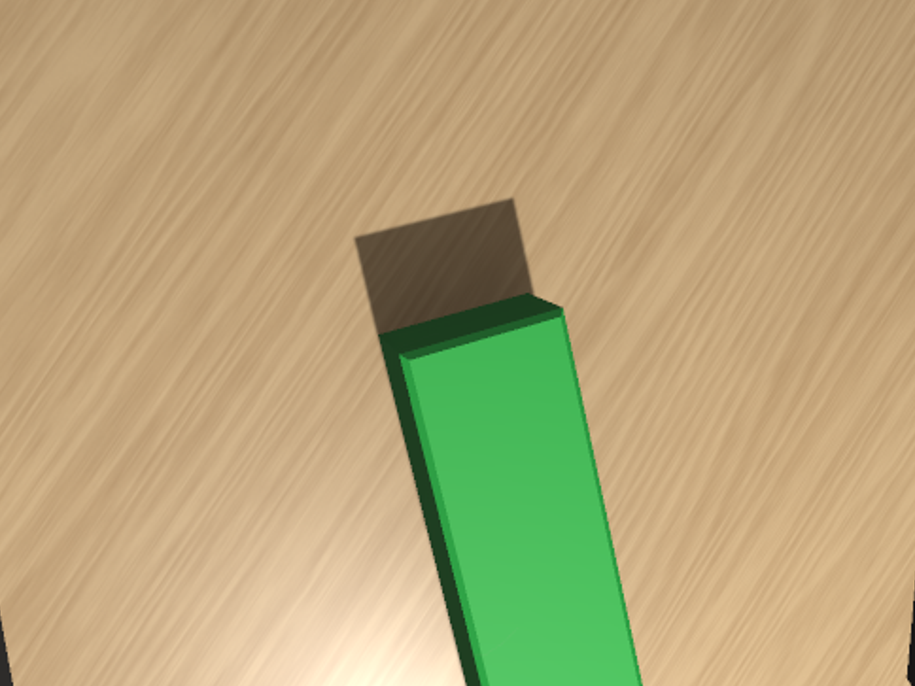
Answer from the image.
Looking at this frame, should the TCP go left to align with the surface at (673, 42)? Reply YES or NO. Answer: NO
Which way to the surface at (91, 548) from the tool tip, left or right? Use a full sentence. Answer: Measured against the claw, the surface at (91, 548) lies left.
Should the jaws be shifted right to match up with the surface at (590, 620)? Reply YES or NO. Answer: YES
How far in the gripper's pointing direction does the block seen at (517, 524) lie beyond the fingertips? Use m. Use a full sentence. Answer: Looking down the gripper's axis, the fingertips are behind the block seen at (517, 524) by 0.081 metres.
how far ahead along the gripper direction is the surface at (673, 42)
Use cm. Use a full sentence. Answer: The approach-axis offset between the TCP and the surface at (673, 42) is 13.0 centimetres.
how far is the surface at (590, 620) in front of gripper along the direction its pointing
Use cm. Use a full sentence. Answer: Only counting the approach direction, the surface at (590, 620) is forward of the fingertip plane by 8.3 centimetres.
